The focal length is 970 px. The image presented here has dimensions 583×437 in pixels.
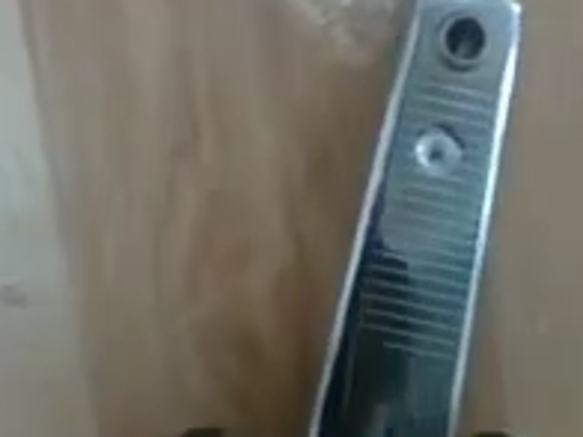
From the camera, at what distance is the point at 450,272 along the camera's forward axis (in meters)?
0.092

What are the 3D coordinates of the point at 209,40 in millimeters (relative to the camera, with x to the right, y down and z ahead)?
(-8, -17, 94)

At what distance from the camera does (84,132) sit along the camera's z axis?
96 millimetres

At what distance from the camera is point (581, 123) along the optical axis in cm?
10.0

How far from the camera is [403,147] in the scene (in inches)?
3.61

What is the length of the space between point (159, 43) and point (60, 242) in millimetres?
22

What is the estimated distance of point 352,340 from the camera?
92 mm

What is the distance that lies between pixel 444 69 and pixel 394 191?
0.040ft

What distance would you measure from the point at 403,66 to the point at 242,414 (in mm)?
38

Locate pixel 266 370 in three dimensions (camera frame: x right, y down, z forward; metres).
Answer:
(-0.003, 0.015, 0.096)

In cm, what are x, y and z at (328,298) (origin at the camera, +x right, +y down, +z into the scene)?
(0.4, 0.8, 9.6)

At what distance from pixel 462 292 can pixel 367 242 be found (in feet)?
0.034

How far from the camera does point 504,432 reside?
10.1 centimetres

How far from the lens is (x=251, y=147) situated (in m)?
0.095

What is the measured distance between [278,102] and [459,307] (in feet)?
0.087

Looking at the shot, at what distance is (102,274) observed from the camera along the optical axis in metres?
0.096

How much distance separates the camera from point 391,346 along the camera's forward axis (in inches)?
3.63
